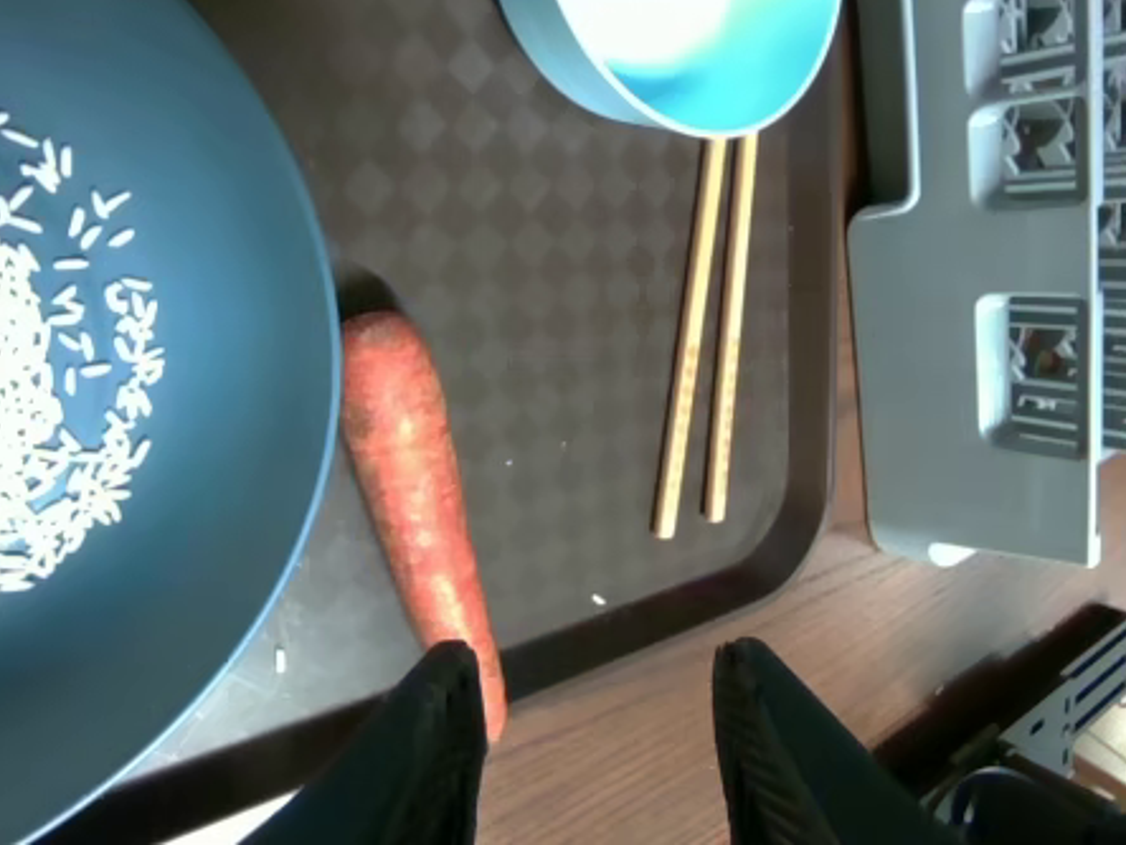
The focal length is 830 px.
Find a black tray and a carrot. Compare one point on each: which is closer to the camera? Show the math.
Black tray: pixel (505, 206), depth ≈ 25.8 cm
Carrot: pixel (394, 404), depth ≈ 21.9 cm
Depths: 21.9 < 25.8
Closer to the camera: carrot
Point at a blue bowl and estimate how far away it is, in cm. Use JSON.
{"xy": [670, 21], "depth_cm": 27.8}
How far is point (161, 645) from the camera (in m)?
0.189
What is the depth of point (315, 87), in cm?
22.0
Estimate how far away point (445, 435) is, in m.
0.233
